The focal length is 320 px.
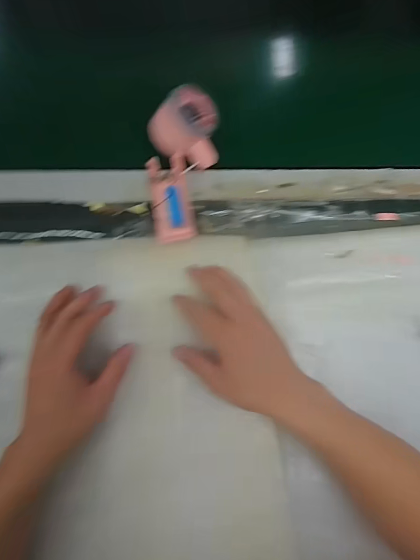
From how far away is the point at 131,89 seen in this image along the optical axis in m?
0.58

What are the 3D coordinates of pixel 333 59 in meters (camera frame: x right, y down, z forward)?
(0.246, -0.440, 0.637)

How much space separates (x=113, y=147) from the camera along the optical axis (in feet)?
1.89

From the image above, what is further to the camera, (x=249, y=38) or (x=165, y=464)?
(x=249, y=38)

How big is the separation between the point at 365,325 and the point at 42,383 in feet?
1.09

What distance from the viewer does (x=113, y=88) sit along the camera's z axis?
0.56 meters

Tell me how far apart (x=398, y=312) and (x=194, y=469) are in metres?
0.28

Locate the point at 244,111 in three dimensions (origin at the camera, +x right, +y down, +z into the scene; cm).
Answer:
(7.5, -36.9, 69.7)

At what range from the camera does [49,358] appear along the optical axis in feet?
0.93

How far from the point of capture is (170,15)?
0.58 m

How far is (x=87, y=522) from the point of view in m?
0.29

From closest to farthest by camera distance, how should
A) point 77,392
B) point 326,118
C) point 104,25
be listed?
point 77,392 → point 104,25 → point 326,118

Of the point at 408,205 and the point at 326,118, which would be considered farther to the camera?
the point at 326,118

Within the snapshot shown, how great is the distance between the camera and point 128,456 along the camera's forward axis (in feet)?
1.02

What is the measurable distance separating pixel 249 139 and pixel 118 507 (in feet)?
2.31

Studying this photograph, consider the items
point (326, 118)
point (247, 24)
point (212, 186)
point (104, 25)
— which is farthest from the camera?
point (326, 118)

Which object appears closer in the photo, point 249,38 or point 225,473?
point 225,473

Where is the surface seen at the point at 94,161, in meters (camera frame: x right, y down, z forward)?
(-0.201, -0.207, 0.554)

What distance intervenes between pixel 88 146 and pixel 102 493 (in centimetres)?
50.7

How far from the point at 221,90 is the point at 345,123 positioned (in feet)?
0.89

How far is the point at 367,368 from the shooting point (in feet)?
1.15

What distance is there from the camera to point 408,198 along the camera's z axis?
38.2 centimetres

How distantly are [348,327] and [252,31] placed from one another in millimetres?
611
